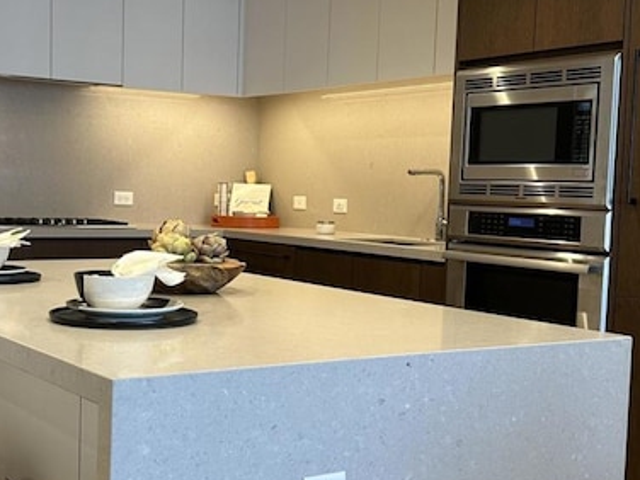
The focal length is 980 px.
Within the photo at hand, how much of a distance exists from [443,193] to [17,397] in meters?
2.95

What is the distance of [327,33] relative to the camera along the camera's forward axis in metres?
4.93

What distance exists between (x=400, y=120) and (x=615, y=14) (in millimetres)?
1823

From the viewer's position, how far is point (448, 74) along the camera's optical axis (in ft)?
14.3

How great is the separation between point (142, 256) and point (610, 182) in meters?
2.04

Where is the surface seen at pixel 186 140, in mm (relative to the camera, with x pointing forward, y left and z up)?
(5789, 793, 591)

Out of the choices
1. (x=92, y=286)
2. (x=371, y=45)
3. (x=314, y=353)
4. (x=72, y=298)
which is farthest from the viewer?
(x=371, y=45)

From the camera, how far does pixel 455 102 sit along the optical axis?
13.0 ft

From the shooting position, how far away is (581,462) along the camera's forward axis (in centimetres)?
169

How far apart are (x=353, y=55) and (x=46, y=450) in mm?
3131

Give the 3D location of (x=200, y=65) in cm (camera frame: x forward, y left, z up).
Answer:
(541, 67, 97)

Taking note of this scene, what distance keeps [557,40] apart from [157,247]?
193 centimetres

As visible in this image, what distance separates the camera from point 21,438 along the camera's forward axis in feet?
7.15

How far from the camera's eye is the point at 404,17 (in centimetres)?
448

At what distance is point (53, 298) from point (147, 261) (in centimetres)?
39

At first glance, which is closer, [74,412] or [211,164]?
[74,412]

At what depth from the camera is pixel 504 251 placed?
3716mm

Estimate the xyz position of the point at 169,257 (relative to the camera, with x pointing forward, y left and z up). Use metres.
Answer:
(1.78, 0.28, -0.03)

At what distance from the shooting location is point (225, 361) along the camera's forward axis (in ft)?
4.27

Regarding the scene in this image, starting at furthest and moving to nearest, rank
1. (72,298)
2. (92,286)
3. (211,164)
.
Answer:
(211,164) → (72,298) → (92,286)

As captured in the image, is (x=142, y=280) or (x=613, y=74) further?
(x=613, y=74)

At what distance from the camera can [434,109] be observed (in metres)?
4.88
